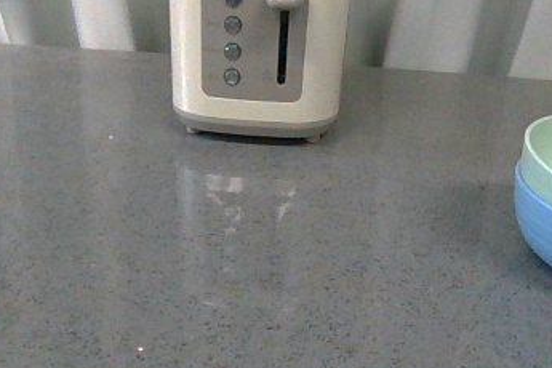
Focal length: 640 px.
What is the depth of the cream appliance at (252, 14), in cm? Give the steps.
Actual span ≈ 14.2 cm
Endpoints: (170, 8), (345, 21)
Apparent span = sqrt((345 - 170)^2 + (21 - 8)^2) = 175 px
Depth = focal length * actual span / apparent span = 640 * 14.2 / 175 = 51.9 cm
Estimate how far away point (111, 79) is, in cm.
74.7
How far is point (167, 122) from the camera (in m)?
0.626
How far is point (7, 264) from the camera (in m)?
0.400
